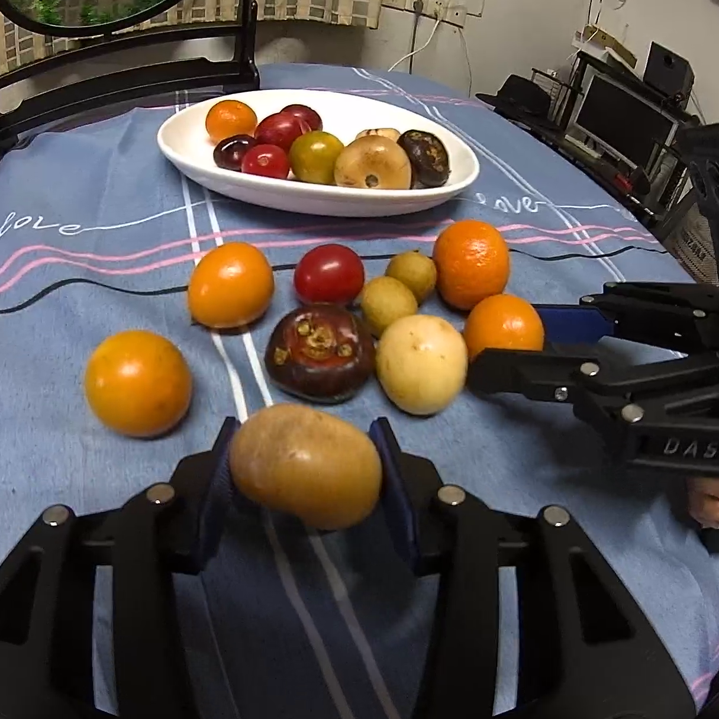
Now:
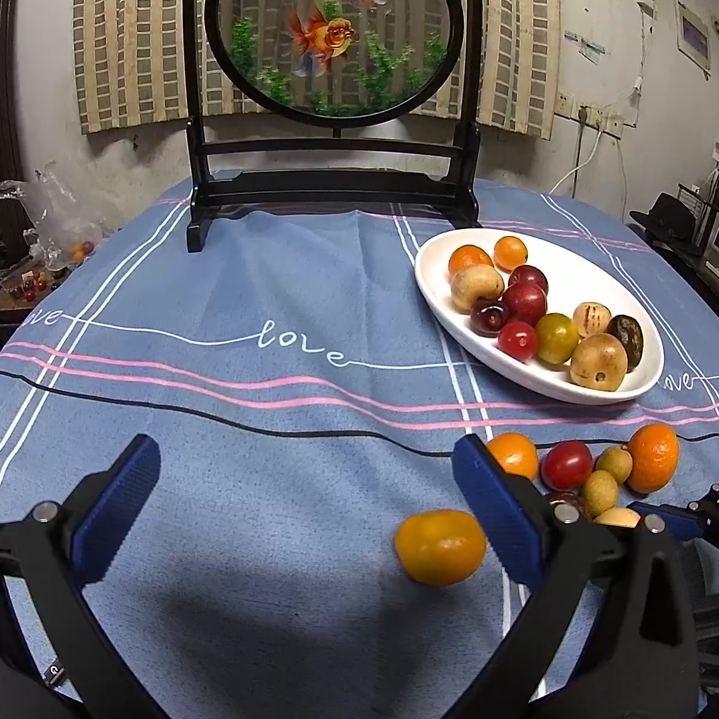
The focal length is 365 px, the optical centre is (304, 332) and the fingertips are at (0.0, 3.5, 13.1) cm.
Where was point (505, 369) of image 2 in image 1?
[249, 194]
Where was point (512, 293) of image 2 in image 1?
[264, 126]
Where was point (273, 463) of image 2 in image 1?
out of view
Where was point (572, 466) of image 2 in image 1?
[330, 272]
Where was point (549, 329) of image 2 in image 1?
[303, 146]
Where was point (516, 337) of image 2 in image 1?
[258, 159]
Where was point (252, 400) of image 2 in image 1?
out of view
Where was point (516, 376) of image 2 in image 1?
[263, 197]
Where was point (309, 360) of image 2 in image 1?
[39, 236]
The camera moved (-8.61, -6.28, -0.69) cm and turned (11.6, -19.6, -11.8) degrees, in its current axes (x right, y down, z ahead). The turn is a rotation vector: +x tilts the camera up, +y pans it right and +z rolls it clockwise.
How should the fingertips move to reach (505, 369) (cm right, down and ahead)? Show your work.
In image 1: (249, 194)
Lens distortion: too large to triangulate
Depth by eye ≈ 20.9 cm
Right of the camera ≈ 12.9 cm
Down from the camera ≈ 2.4 cm
Offset = (right, down, depth) - fingertips = (12.9, 2.4, 20.9) - (0.0, 3.5, 13.1) = (12.9, -1.1, 7.8) cm
Between the fingers? no
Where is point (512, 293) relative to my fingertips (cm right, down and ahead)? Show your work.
In image 1: (264, 126)
Lens distortion: too large to triangulate
Depth by eye ≈ 25.1 cm
Right of the camera ≈ 16.3 cm
Down from the camera ≈ -3.0 cm
Offset = (right, down, depth) - fingertips = (16.3, -3.0, 25.1) - (0.0, 3.5, 13.1) = (16.3, -6.5, 12.0) cm
Between the fingers? no
